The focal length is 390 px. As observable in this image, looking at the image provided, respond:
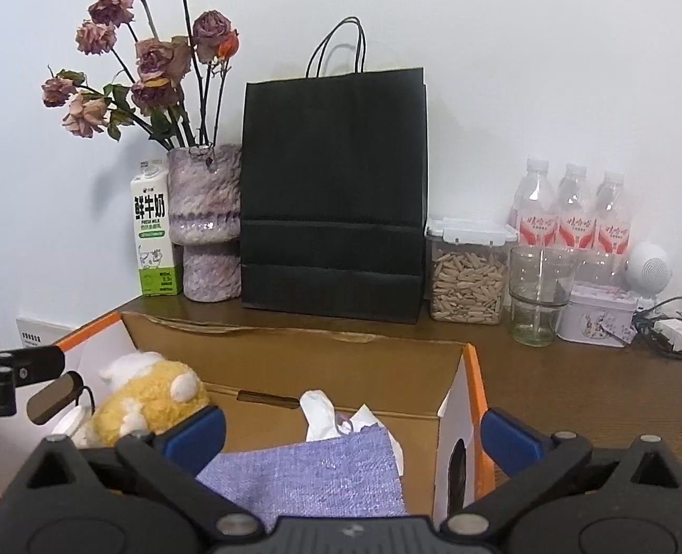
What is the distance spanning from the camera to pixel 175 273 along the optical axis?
626 mm

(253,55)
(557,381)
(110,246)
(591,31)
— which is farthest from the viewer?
(110,246)

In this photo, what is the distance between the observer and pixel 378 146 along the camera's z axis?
46.7 centimetres

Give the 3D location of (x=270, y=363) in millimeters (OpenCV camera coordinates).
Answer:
(-60, 72, 320)

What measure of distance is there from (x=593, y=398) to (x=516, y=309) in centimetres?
16.4

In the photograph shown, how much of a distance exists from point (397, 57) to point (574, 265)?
0.398 metres

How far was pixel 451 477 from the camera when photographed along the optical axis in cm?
19.6

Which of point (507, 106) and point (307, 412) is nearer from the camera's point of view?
point (307, 412)

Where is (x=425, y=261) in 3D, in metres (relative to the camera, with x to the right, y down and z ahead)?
(0.110, -0.020, 0.502)

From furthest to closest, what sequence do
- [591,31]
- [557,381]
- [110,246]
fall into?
[110,246]
[591,31]
[557,381]

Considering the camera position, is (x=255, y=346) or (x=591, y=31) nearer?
(x=255, y=346)

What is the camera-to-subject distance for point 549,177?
0.516 m

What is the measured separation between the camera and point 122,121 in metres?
0.505

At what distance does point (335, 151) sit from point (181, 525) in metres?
0.482

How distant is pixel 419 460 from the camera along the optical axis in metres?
0.251

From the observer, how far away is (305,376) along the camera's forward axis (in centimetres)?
31.5

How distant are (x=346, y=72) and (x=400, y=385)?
1.588ft

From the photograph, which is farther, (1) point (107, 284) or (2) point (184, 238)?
(1) point (107, 284)

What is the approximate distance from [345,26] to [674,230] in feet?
2.053

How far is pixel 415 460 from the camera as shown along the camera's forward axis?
0.829 feet

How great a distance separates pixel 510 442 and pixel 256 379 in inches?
10.32

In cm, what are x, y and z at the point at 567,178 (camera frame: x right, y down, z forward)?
(32.5, -15.2, 49.1)

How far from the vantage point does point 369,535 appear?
49mm
